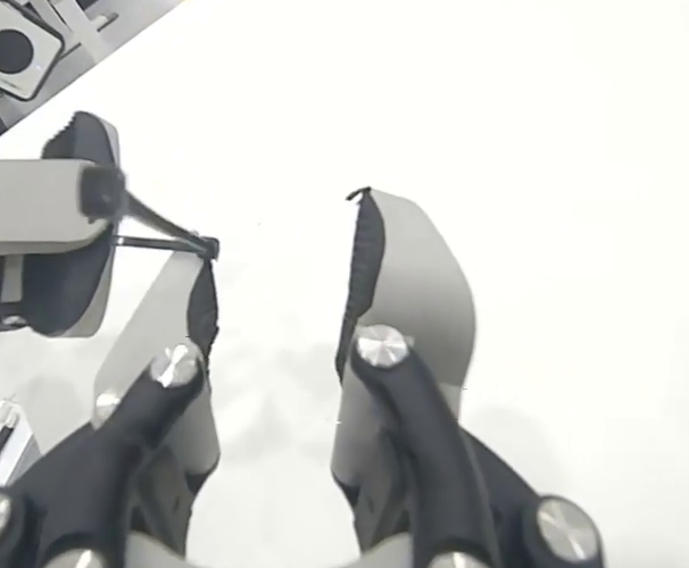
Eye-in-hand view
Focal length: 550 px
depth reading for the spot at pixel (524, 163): 322 millimetres
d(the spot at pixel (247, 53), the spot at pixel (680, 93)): 335 millimetres
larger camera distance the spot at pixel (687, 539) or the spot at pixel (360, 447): the spot at pixel (687, 539)
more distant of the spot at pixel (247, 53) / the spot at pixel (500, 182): the spot at pixel (247, 53)
